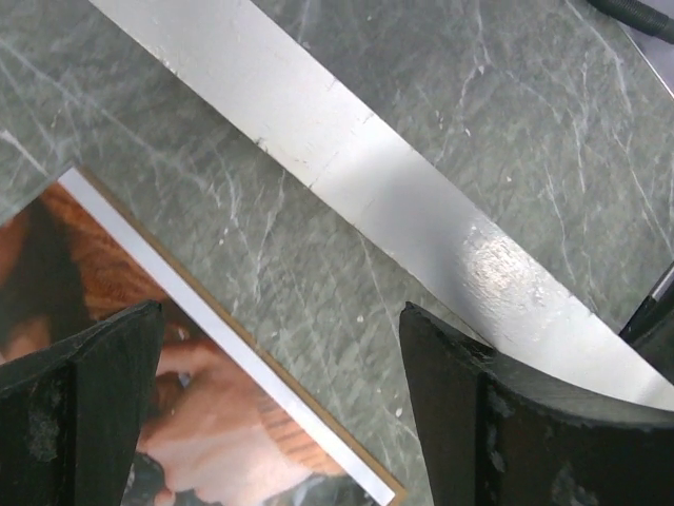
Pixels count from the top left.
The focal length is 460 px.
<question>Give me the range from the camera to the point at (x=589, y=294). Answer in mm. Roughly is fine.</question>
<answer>approximately 517 mm</answer>
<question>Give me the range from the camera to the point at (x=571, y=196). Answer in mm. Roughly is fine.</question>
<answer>approximately 524 mm</answer>
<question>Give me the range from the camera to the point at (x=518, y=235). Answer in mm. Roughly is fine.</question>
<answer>approximately 495 mm</answer>
